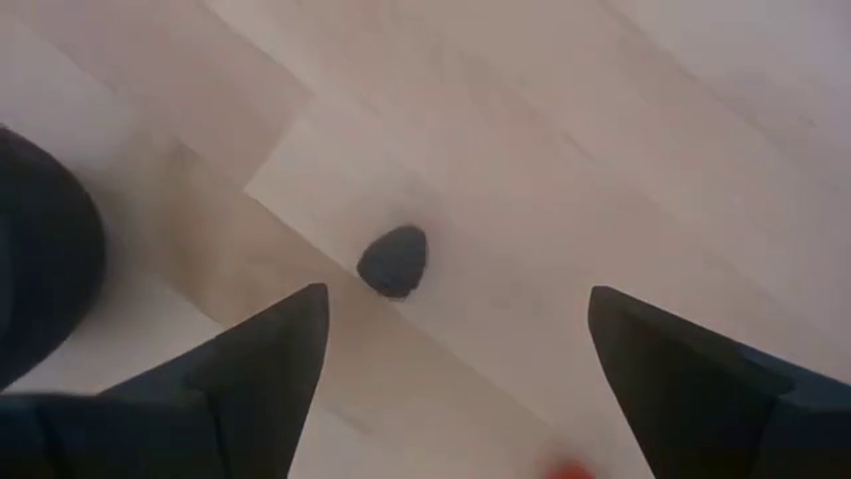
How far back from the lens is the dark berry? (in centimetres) The camera sees the dark berry at a depth of 16 centimetres.
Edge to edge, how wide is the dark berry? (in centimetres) Edge to edge, the dark berry spans 3 centimetres.
